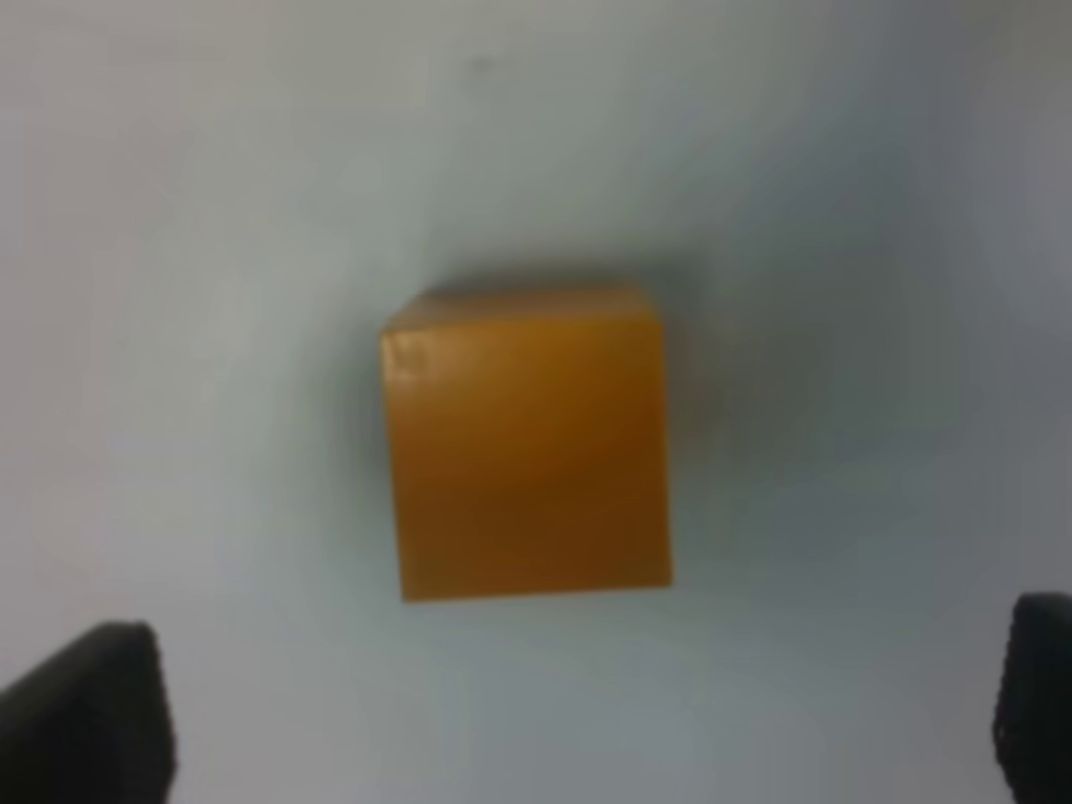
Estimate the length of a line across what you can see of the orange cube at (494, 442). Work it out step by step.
Real span ≈ 3.8 cm
Opposite edges: (391, 449), (665, 432)
Span in the image = sqrt((665 - 391)^2 + (449 - 432)^2) = 275 px
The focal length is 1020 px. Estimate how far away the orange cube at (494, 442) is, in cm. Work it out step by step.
Depth = focal length * real span / span in the image = 1020 * 3.8 / 275 = 14.1 cm
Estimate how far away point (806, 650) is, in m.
0.18
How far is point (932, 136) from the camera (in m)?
0.17
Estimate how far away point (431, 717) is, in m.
0.18
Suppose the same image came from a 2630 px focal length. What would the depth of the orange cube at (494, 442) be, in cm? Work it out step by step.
Depth = focal length * real span / span in the image = 2630 * 3.8 / 275 = 36.3 cm
